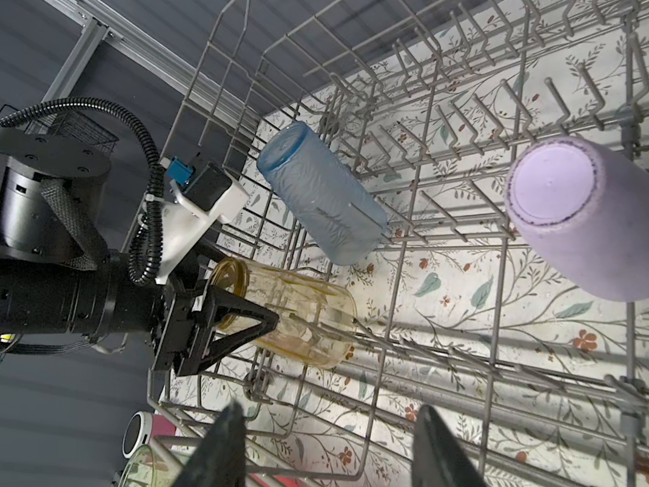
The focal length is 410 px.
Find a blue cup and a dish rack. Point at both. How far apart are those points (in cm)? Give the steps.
Blue cup: at (310, 180), depth ≈ 40.0 cm
Dish rack: at (428, 142), depth ≈ 51.8 cm
Gap in the image plane ≈ 15.2 cm
Depth gap = 51.8 - 40.0 = 11.8 cm
Distance = sqrt(gap in the image plane^2 + depth gap^2) = sqrt(15.2^2 + 11.8^2) = 19.2 cm
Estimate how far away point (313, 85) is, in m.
0.846
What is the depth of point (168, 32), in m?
0.839
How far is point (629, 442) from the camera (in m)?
0.234
